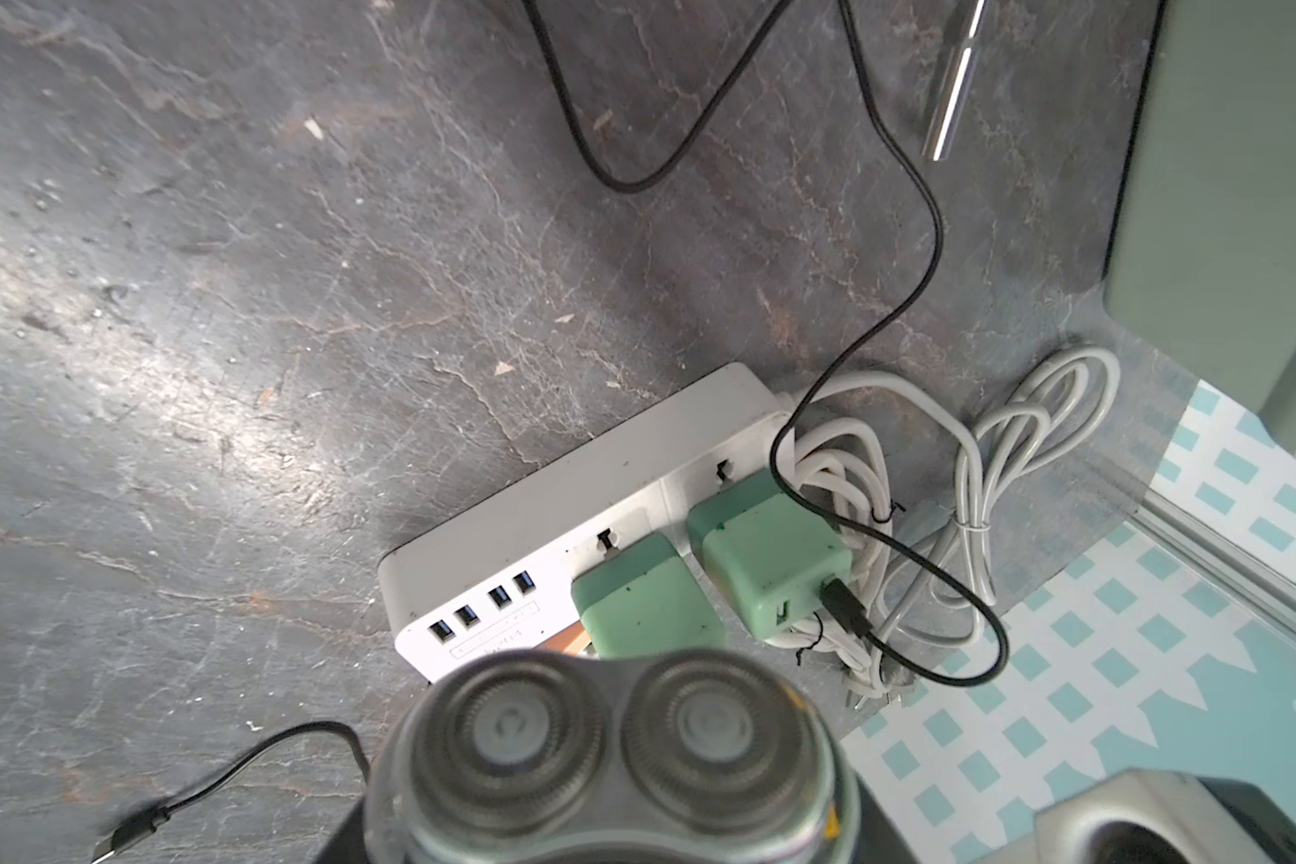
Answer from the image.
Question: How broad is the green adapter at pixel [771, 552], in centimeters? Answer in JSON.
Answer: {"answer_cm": 4.2}

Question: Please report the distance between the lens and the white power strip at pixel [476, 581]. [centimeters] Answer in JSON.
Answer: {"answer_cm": 19.6}

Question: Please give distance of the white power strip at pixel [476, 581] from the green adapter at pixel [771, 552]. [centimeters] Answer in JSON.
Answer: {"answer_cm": 10.0}

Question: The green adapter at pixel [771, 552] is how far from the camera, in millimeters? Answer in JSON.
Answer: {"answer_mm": 202}

